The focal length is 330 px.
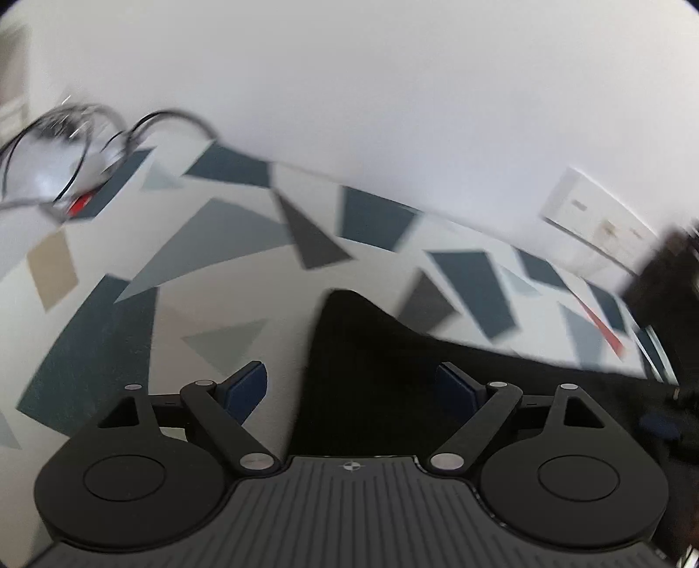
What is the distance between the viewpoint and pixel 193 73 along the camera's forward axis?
0.296m

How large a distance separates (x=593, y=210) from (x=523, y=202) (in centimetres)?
12.3

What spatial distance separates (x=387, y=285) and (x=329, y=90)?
9.07 inches

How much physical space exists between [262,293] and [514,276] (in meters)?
0.310

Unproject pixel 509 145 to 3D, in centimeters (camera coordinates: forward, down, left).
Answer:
(34.2, -18.1, -19.8)

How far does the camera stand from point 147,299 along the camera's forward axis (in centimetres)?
21.0

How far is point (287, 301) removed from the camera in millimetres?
251

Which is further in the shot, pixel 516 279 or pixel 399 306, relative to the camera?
pixel 516 279

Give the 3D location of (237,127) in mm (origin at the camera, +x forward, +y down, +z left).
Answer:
(350, -201, 138)

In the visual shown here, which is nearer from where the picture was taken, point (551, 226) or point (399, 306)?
point (399, 306)

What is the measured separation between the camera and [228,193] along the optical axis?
306mm

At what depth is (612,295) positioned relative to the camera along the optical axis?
1.508 feet

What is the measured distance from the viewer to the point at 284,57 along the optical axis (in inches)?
11.46

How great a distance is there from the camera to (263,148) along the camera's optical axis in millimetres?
370

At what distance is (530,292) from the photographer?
14.63 inches

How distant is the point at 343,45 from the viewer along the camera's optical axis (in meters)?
0.281

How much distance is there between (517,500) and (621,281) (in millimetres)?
606

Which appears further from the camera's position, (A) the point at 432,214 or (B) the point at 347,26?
(A) the point at 432,214

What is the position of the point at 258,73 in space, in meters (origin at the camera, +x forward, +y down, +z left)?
(0.304, -0.249, 0.103)

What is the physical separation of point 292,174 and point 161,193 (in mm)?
149

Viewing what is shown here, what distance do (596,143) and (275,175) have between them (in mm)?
421

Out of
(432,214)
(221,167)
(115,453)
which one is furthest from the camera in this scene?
(432,214)

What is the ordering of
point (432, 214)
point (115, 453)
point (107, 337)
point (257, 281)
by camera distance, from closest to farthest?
1. point (115, 453)
2. point (107, 337)
3. point (257, 281)
4. point (432, 214)
